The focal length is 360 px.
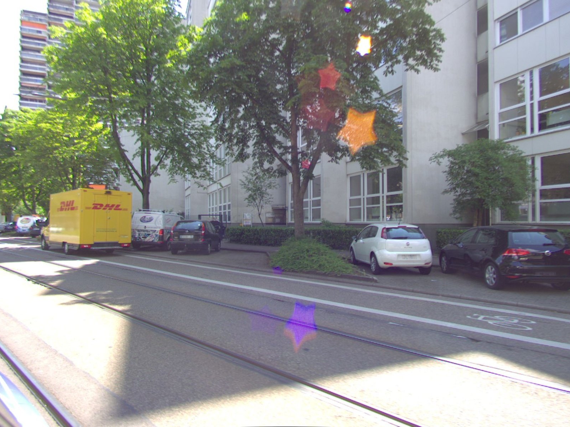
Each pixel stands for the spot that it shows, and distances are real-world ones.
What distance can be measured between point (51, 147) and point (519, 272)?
32311 millimetres

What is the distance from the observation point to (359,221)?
839 inches

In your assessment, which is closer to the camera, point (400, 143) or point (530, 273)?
point (530, 273)

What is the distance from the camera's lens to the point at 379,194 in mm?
22839

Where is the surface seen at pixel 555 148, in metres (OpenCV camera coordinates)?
(11.01, -2.55, 14.33)

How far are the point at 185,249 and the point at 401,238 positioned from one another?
9434 millimetres

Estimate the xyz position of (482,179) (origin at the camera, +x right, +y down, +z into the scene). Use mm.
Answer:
(7462, -1243, 13358)

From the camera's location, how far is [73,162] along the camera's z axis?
28.2 m

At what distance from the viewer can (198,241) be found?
15.6 m

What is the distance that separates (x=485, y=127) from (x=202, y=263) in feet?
47.6

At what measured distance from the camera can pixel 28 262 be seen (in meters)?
13.5

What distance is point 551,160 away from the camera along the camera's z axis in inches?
656

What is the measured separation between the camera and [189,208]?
3808 cm

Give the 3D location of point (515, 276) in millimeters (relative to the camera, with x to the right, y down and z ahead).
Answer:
(4871, 1287, 7459)

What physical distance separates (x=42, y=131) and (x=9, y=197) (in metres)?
24.9

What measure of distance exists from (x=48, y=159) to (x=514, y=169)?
104 feet

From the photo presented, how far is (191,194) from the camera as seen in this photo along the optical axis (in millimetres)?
36459

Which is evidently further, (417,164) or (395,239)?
(417,164)

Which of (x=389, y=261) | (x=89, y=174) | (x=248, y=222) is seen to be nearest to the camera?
(x=389, y=261)

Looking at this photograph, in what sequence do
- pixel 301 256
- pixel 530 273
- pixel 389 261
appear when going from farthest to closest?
1. pixel 301 256
2. pixel 389 261
3. pixel 530 273

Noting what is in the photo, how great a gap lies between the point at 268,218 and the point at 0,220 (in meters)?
45.7

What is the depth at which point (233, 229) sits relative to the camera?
77.8ft

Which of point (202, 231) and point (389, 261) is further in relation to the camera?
point (202, 231)
